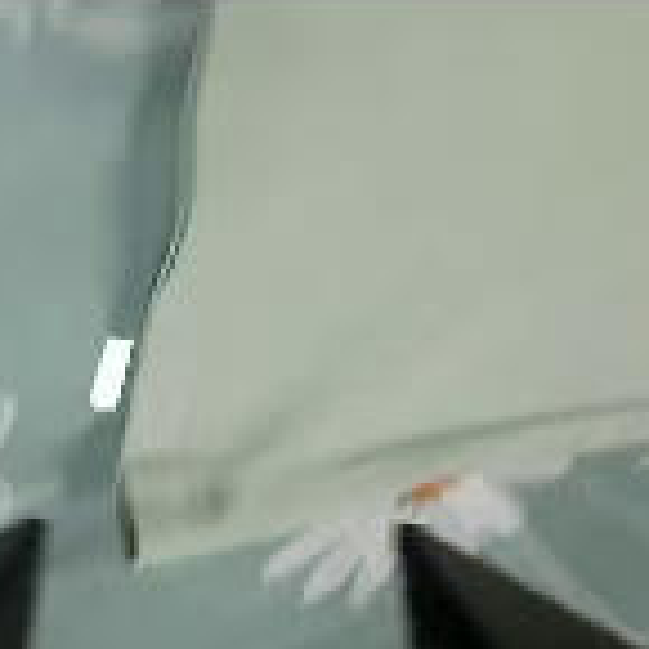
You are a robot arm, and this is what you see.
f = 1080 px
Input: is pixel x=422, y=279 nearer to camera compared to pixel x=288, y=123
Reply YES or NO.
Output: NO
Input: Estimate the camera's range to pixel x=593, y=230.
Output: 29.7 centimetres
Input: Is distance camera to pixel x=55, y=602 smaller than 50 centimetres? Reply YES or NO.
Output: YES
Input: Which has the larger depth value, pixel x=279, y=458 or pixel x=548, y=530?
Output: pixel x=548, y=530
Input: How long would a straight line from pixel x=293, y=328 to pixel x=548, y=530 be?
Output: 15.6 centimetres
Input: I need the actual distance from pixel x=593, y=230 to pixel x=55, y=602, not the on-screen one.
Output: 17.3 centimetres
